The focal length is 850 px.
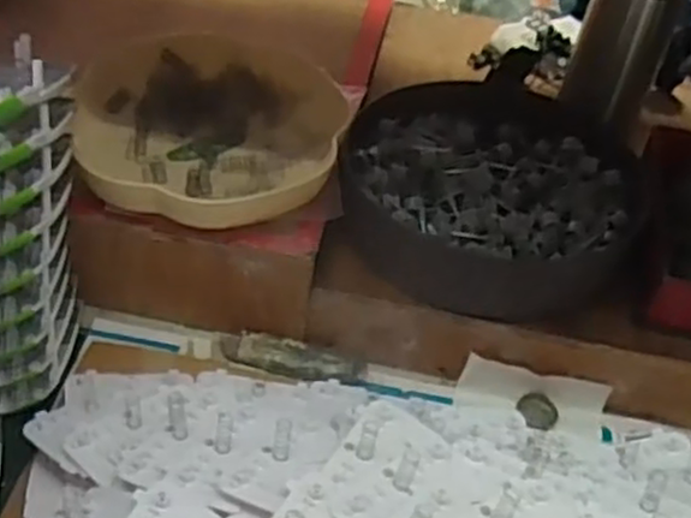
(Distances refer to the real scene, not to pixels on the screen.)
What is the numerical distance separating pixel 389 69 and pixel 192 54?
0.216 metres

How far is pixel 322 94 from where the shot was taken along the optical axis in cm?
64.8

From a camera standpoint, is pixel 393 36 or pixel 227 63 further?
pixel 393 36

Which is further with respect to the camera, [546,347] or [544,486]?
[546,347]

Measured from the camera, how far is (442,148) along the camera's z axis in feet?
2.124

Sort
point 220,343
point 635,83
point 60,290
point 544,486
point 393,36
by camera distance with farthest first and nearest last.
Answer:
point 393,36 → point 635,83 → point 220,343 → point 60,290 → point 544,486

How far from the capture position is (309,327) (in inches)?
23.78

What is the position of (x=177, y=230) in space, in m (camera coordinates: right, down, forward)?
(-0.111, -0.019, 0.555)

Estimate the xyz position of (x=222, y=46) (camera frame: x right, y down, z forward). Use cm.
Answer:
(-9.6, -16.6, 66.8)

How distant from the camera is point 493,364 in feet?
1.974

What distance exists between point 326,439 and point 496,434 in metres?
0.126

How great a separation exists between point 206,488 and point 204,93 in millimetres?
320

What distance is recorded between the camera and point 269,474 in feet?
1.461

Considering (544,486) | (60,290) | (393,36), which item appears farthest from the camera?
(393,36)

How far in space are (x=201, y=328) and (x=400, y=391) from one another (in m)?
0.154

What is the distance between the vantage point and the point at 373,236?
572 mm

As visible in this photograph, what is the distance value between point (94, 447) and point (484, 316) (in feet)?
0.877

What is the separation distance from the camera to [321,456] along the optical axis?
1.532ft

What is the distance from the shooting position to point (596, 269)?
585mm

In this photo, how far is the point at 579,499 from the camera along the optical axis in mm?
445

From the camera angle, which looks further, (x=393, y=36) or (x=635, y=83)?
(x=393, y=36)

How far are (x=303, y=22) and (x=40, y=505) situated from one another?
473 mm

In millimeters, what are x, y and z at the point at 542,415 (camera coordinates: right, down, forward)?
(134, 107, 592)
